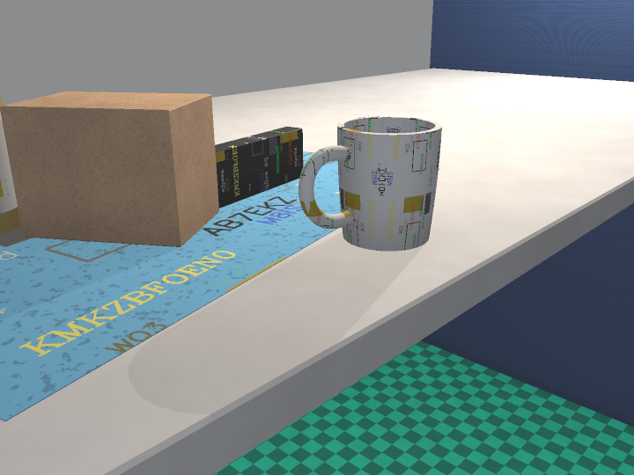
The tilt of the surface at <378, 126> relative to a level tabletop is 89°.
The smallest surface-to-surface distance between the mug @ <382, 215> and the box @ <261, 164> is 11 cm.
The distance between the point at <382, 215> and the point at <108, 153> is 19 cm.
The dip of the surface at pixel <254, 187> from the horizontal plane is 90°.
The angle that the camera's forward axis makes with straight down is 70°.
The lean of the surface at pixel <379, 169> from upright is 2°.
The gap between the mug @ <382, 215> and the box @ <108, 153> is 8 cm.
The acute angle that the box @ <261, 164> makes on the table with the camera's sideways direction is 56°.
